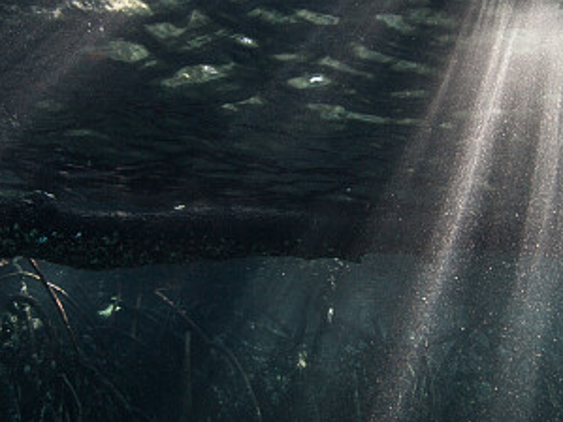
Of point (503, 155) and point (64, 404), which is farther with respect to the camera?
point (503, 155)

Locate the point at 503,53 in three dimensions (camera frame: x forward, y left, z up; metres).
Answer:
(8.42, -2.92, 2.05)

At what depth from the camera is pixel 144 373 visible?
11617 mm

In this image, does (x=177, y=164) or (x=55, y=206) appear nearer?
(x=55, y=206)

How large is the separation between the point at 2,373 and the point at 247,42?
18.2ft

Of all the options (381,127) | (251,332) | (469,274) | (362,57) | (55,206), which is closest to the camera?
(55,206)

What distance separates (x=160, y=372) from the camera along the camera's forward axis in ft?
38.5

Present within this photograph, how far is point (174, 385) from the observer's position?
11.7 meters

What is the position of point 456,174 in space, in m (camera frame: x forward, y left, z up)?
(11.48, -3.13, 0.65)

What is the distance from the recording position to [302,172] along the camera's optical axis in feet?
38.1

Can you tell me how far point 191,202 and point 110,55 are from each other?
163 inches

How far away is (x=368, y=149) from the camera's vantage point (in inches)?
423

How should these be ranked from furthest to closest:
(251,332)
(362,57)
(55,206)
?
(251,332) > (362,57) > (55,206)

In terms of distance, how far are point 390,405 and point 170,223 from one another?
20.7 ft

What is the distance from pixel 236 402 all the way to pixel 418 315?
6.14 m

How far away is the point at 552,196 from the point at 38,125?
9.07m

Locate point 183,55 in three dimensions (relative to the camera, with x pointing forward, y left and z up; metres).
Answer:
(8.62, 1.21, 1.98)

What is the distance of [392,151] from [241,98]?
279cm

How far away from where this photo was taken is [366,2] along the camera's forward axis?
7.62 metres

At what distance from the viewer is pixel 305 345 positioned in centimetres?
1253

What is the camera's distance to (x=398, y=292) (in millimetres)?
19024

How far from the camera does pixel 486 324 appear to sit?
13993mm

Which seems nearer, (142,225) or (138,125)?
(142,225)
